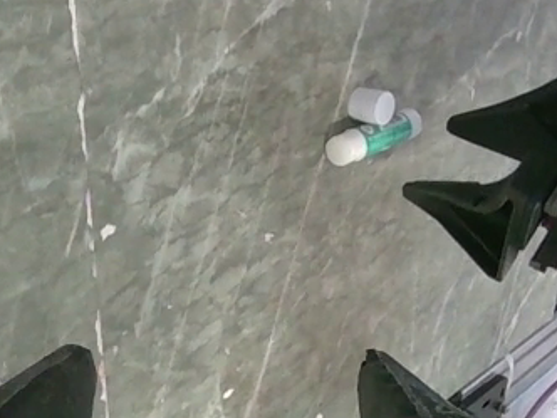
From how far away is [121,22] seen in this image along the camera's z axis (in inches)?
12.27

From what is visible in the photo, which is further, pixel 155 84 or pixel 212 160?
pixel 212 160

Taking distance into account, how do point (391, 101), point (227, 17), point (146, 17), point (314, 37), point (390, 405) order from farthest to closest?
point (391, 101) > point (314, 37) > point (227, 17) > point (146, 17) > point (390, 405)

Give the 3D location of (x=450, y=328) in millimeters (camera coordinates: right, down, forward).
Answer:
(149, 104, 627)

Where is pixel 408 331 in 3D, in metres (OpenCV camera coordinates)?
(0.103, 0.097, 0.571)

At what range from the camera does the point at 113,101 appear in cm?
31.7

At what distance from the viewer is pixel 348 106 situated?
443 mm

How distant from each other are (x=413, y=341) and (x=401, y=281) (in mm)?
69

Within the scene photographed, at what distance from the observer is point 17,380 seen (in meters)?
0.117

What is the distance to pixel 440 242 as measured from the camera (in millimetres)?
572

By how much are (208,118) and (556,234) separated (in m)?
0.182

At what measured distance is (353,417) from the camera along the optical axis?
1.762 ft

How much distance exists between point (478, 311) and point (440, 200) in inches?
10.79

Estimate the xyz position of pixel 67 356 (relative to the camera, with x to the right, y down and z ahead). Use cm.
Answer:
(-3.9, 2.7, 13.2)

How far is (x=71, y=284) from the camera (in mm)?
321

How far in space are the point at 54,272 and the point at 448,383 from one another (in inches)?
17.66

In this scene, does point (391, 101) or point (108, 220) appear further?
point (391, 101)

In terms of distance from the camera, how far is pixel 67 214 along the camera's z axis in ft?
1.023

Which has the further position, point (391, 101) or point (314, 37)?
point (391, 101)

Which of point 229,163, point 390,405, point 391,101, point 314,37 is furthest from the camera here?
point 391,101

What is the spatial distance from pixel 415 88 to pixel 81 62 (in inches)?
10.21

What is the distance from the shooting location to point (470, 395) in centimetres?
69.3

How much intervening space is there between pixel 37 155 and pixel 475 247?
0.250 metres
